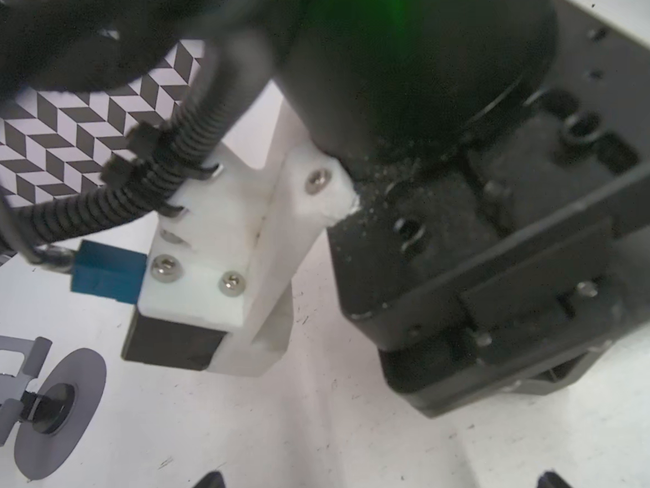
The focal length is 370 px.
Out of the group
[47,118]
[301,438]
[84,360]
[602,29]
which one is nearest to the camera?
[602,29]

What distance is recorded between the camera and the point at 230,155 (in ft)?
0.303

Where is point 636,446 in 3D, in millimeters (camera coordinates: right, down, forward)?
(102, 62, 106)

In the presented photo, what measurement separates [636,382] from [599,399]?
13 mm

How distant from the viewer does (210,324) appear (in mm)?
105

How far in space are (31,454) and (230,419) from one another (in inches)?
7.08

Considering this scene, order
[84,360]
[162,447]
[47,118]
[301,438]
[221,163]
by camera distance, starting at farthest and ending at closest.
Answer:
[47,118] > [84,360] > [162,447] > [301,438] > [221,163]

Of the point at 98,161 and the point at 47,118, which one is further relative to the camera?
the point at 98,161

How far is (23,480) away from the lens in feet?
0.892

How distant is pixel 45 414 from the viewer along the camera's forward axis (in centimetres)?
28.1

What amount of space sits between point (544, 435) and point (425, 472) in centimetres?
4.7

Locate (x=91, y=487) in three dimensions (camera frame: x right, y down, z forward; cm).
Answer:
(-13.8, 13.7, 23.2)

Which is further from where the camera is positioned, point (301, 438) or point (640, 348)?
point (301, 438)

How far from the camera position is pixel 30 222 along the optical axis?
0.304 ft

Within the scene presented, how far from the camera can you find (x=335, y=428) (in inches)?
6.52

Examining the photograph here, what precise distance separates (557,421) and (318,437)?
0.330ft

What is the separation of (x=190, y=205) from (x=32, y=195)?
0.525 m

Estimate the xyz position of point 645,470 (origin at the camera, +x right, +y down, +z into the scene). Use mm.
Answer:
(102, 67, 102)

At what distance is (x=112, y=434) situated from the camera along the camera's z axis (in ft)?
0.801

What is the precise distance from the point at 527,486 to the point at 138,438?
21.5cm

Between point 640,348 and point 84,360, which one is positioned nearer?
point 640,348

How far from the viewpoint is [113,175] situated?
0.294 feet

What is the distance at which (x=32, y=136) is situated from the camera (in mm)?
468
